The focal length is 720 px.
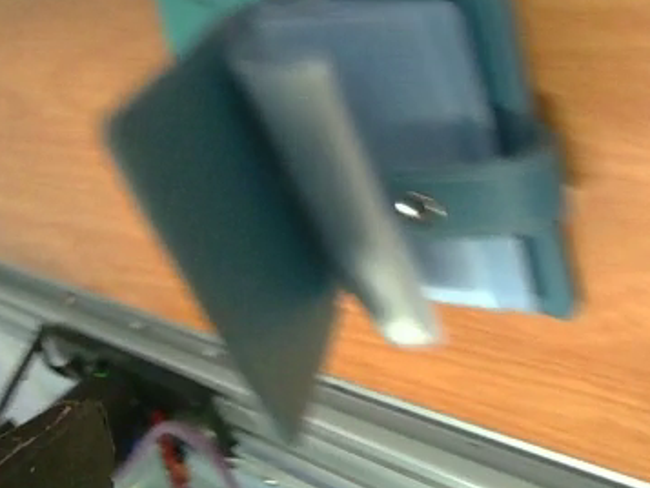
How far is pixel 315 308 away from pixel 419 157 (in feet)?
0.18

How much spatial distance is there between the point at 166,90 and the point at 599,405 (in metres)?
0.16

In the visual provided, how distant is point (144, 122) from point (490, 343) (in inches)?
5.65

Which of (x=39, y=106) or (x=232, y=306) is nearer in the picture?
(x=232, y=306)

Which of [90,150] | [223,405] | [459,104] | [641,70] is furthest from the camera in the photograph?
[223,405]

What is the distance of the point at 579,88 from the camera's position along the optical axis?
6.23 inches

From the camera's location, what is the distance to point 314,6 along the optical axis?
18.3cm

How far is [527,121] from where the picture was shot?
166mm

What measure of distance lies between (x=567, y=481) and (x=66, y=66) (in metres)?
0.27

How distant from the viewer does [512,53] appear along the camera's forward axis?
0.16 metres

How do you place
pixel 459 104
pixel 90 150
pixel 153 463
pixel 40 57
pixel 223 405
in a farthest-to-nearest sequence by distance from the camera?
pixel 153 463
pixel 223 405
pixel 90 150
pixel 40 57
pixel 459 104

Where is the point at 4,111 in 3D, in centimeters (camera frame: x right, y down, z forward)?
(-16.9, -7.1, 39.7)

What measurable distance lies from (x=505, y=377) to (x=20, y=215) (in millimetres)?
359

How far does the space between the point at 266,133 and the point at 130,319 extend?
1.076 feet

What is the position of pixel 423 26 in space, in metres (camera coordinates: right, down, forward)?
(0.023, -0.050, 0.161)

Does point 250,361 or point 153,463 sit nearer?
point 250,361

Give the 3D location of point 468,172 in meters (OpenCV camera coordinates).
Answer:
(0.034, -0.017, 0.166)

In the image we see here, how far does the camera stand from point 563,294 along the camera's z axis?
0.19 meters

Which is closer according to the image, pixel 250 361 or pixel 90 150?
pixel 250 361

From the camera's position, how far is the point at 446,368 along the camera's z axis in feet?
0.88

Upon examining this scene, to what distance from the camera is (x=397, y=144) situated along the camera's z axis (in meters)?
0.19

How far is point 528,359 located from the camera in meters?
0.23

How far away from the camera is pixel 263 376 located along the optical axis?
0.18 meters
